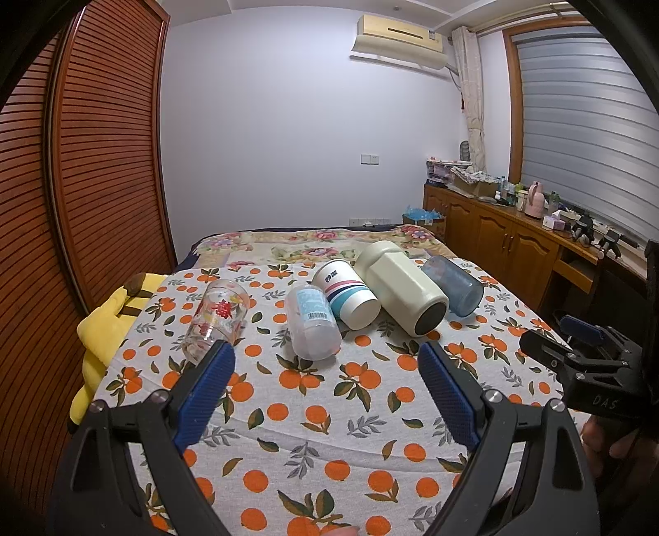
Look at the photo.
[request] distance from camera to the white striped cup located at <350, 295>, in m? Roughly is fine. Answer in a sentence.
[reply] The white striped cup located at <350, 295> appears at a camera distance of 0.31 meters.
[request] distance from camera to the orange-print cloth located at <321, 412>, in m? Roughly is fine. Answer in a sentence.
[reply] The orange-print cloth located at <321, 412> appears at a camera distance of 0.22 meters.
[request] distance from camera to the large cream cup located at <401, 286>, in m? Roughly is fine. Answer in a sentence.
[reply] The large cream cup located at <401, 286> appears at a camera distance of 0.31 meters.
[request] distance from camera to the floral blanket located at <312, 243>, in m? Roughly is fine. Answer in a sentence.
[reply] The floral blanket located at <312, 243> appears at a camera distance of 1.35 meters.
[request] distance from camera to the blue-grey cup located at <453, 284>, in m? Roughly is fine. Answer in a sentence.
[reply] The blue-grey cup located at <453, 284> appears at a camera distance of 0.35 meters.
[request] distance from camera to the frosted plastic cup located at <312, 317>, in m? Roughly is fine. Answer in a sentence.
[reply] The frosted plastic cup located at <312, 317> appears at a camera distance of 0.27 meters.
